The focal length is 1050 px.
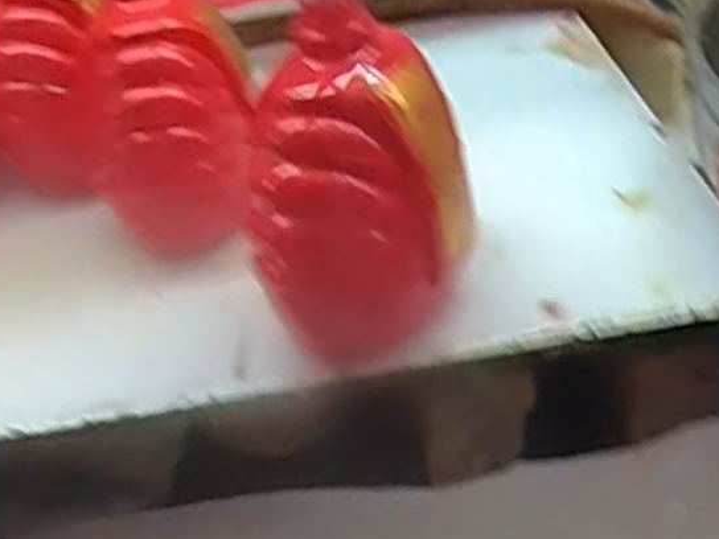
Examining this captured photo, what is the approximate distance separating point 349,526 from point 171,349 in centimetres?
12.6

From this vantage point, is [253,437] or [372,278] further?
[253,437]

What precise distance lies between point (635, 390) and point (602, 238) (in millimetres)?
85

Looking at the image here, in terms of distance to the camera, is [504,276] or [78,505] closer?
[504,276]

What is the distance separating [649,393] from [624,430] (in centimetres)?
2.3

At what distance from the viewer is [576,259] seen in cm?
51.9

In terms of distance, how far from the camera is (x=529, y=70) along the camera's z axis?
2.261 ft

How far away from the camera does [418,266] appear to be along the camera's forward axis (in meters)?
0.46

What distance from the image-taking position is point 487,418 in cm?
48.6

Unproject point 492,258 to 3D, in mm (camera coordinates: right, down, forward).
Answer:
(68, -6, 535)

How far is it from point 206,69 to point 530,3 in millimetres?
328

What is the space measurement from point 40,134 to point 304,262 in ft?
0.83

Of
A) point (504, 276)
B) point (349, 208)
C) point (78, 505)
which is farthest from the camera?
point (78, 505)

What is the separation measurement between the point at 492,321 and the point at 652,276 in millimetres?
79

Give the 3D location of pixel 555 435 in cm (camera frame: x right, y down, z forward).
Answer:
(9.3, 7.9, 49.6)

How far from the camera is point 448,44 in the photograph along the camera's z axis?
73.8 cm

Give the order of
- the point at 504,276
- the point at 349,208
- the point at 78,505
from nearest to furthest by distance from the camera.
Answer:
the point at 349,208 < the point at 504,276 < the point at 78,505

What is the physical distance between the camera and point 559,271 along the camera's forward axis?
51.4 centimetres

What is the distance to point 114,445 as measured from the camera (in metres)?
0.59

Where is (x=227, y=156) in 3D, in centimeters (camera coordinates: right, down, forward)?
(-6.8, -5.9, 54.9)

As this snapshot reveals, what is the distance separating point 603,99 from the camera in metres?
0.65

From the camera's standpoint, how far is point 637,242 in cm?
52.0

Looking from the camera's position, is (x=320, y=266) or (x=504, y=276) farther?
(x=504, y=276)
